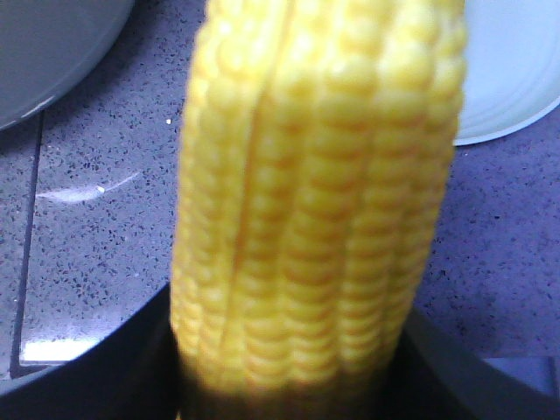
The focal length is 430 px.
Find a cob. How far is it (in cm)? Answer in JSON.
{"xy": [324, 104], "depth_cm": 6.1}
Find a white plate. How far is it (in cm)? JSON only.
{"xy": [512, 83], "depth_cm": 25.4}
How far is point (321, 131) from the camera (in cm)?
6.2
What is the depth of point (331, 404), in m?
0.082
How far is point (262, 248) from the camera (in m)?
0.070
